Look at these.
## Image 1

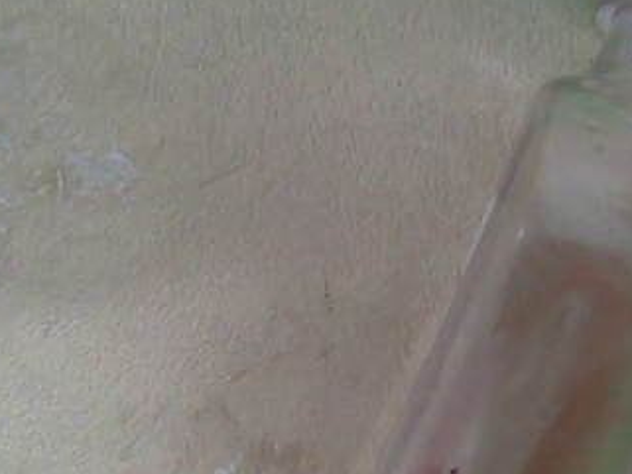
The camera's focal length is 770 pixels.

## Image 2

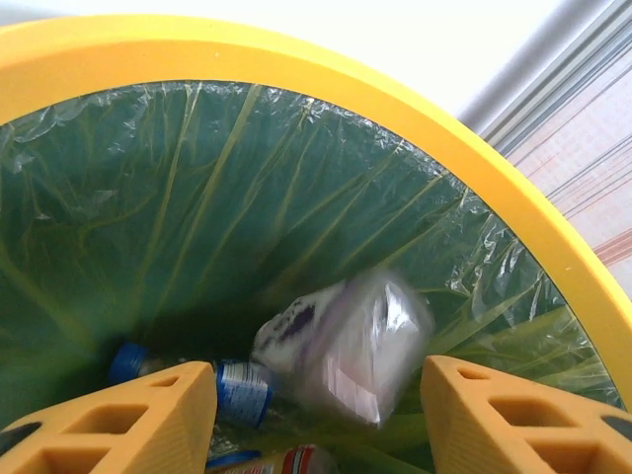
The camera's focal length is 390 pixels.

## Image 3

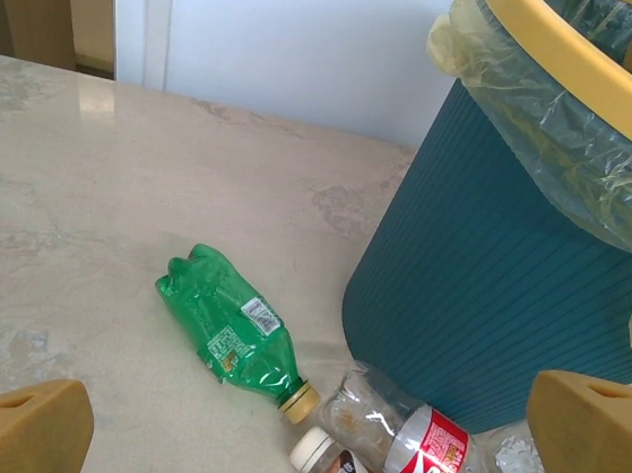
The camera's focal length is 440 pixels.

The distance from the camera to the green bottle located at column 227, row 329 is 13.5in.
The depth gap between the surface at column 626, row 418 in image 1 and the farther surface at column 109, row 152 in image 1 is 2.7in.
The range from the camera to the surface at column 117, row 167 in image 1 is 6.0in.
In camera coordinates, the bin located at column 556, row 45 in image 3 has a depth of 6.7in.
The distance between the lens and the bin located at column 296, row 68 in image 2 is 6.4in.
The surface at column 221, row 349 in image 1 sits 5.9in from the camera.
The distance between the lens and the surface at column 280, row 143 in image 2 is 7.4in.
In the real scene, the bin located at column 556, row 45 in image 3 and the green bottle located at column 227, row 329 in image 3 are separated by 10.9in, point to point.
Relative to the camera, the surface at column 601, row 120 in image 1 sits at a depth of 3.7in.
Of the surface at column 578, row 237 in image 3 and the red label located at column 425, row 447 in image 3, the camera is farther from the red label located at column 425, row 447 in image 3.
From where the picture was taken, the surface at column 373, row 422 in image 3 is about 12.8in away.
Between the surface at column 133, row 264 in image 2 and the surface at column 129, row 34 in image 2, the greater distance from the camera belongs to the surface at column 133, row 264 in image 2.
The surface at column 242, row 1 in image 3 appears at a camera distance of 19.8in.
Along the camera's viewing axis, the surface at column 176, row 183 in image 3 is 18.2in out.
